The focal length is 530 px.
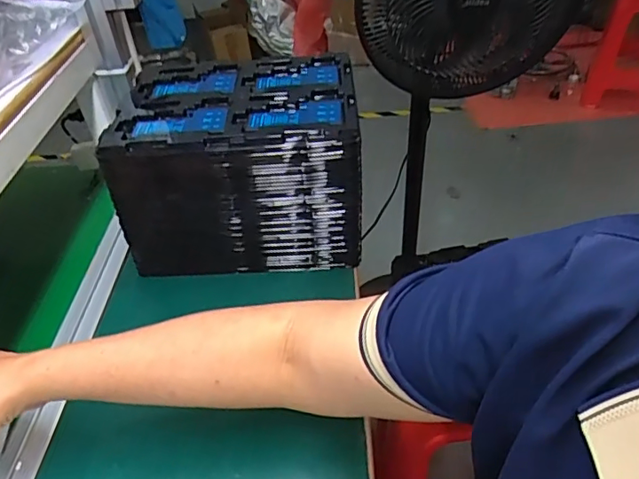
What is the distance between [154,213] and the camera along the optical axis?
597mm

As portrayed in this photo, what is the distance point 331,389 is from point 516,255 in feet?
0.629

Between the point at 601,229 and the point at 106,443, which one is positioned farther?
the point at 106,443

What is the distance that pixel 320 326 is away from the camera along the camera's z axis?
399mm

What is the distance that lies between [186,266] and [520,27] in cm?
57.2

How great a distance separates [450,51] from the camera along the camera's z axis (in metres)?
0.830

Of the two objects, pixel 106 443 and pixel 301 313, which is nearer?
pixel 301 313

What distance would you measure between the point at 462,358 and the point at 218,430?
0.298 meters

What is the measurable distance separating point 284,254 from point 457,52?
0.445 metres

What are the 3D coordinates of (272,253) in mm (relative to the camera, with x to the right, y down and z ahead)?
(-56, 16, 639)

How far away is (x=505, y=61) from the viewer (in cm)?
79.9

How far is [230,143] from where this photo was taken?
0.542m

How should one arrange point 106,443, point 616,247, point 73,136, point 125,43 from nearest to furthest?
1. point 616,247
2. point 106,443
3. point 125,43
4. point 73,136

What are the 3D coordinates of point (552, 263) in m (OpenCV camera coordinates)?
(0.109, 0.011, 0.250)

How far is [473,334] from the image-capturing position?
27.3cm

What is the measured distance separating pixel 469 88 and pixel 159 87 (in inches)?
19.33

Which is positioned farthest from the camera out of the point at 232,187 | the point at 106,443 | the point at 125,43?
the point at 125,43

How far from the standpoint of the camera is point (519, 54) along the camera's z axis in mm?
790

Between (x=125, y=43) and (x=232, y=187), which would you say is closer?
(x=232, y=187)

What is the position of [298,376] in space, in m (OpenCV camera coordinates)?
(-0.016, 0.107, 0.417)

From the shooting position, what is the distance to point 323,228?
24.20 inches

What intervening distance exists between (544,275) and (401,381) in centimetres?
12.4

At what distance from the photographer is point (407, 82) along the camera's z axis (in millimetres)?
859
